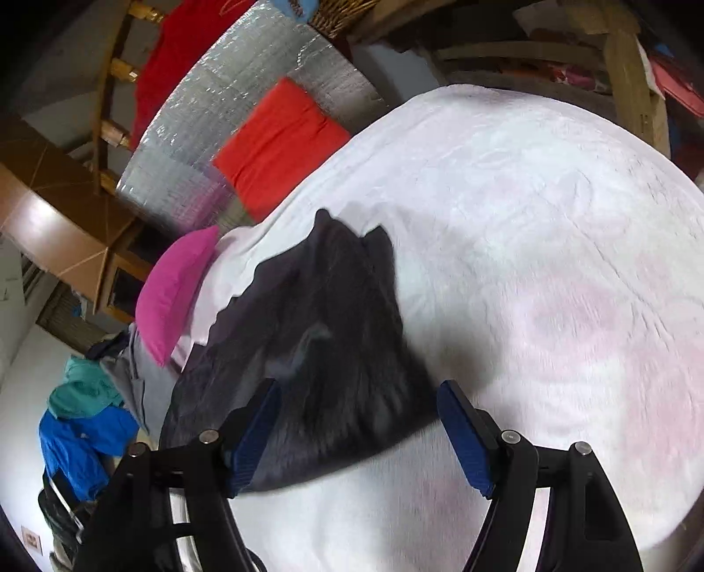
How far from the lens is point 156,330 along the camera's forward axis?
55.2 centimetres

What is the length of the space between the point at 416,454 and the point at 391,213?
252mm

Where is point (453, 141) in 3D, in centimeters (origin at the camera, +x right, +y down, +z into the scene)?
(12.7, -22.2, 28.9)

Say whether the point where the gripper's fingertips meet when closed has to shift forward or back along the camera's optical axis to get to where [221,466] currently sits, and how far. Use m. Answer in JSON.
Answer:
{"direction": "back", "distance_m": 0.065}

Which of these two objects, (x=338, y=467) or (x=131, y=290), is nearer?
(x=338, y=467)

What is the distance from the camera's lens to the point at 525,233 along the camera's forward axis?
17.8 cm

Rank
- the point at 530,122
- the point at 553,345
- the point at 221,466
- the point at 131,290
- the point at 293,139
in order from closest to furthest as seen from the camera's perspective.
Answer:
the point at 221,466, the point at 553,345, the point at 530,122, the point at 293,139, the point at 131,290

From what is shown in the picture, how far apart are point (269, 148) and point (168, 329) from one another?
587 mm

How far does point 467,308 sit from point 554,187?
0.140 meters

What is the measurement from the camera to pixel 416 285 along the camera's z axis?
233mm

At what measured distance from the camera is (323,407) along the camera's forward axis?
0.517 feet

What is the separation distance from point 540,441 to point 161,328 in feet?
2.451

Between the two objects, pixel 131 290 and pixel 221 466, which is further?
pixel 131 290

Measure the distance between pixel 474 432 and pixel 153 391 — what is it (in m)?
0.918

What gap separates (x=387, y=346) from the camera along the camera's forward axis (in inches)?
5.80

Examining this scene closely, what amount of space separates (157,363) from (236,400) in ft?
1.829

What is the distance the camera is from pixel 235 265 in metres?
0.612

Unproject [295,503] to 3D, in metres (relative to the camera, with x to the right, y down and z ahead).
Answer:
(-0.056, 0.178, 0.199)

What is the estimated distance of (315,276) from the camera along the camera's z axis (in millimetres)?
240

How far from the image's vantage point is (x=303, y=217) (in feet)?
1.570

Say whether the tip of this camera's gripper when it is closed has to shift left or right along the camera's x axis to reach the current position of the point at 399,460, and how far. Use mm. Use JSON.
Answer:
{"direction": "right", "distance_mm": 28}

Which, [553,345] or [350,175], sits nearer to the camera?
[553,345]

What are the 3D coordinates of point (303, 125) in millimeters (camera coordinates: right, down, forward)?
(-151, -529, 633)

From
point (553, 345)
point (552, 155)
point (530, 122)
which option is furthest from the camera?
point (530, 122)

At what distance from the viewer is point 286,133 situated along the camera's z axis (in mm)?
649

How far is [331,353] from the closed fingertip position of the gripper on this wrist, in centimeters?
4.9

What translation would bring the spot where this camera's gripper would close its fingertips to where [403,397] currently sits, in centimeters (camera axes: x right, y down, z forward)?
(2.3, 0.9, 0.4)
